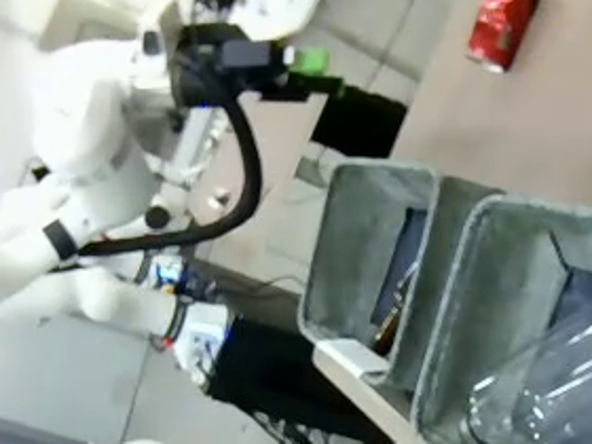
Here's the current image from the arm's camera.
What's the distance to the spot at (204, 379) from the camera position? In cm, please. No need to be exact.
The depth at the spot at (204, 379) is 188 centimeters.
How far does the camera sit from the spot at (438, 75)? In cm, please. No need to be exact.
Measured from the camera, the spot at (438, 75) is 106 centimeters away.
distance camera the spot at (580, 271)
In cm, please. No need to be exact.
The camera sees the spot at (580, 271) at a depth of 63 centimeters.
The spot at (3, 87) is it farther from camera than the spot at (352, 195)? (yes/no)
yes
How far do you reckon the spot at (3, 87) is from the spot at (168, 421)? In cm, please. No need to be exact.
The 3D distance between the spot at (3, 87) and the spot at (168, 421) comes to 241 centimeters.
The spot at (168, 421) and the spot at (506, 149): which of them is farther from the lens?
Ranking the spot at (168, 421) and the spot at (506, 149) by depth, the farther comes out as the spot at (168, 421).
